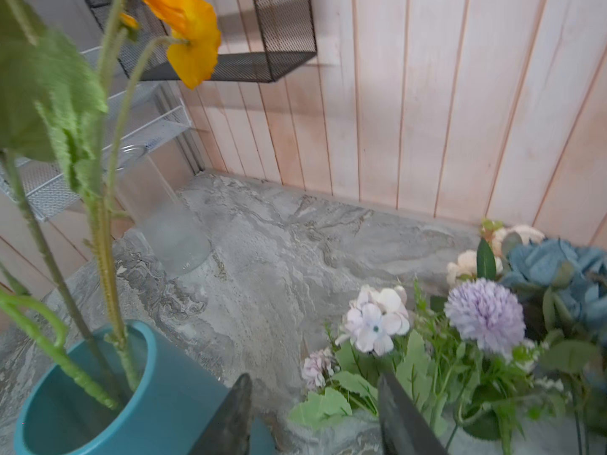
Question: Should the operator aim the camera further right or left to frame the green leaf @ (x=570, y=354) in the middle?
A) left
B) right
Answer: B

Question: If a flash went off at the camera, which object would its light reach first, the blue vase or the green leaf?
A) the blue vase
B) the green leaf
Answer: A

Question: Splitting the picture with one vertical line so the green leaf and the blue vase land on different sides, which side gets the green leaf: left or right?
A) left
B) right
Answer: B

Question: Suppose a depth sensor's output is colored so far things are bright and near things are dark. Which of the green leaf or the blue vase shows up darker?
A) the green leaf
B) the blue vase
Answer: B

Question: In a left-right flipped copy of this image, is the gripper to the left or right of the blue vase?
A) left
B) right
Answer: A

